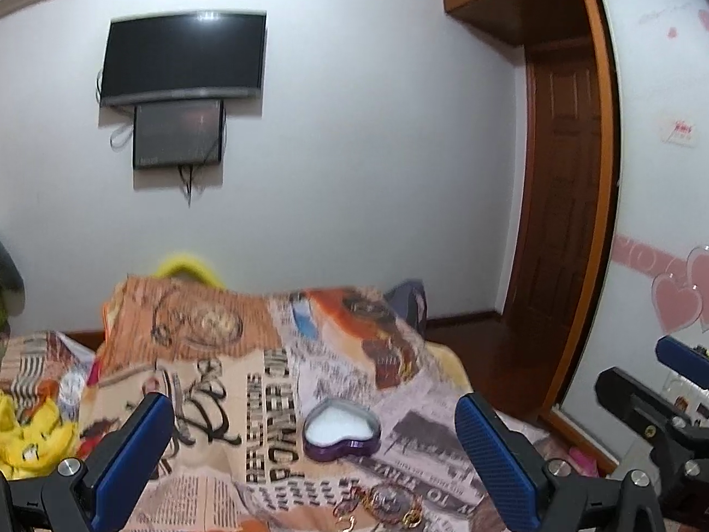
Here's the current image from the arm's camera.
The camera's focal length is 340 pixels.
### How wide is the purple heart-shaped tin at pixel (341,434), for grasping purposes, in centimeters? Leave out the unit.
10.5

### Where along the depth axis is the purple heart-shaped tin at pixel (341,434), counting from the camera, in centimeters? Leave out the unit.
41.3

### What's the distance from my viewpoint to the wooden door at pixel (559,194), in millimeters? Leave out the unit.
1582

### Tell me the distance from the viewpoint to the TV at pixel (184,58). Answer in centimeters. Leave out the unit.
110.1

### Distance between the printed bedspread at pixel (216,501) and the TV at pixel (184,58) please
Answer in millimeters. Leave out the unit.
1569

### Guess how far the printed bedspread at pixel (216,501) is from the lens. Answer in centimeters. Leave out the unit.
28.4

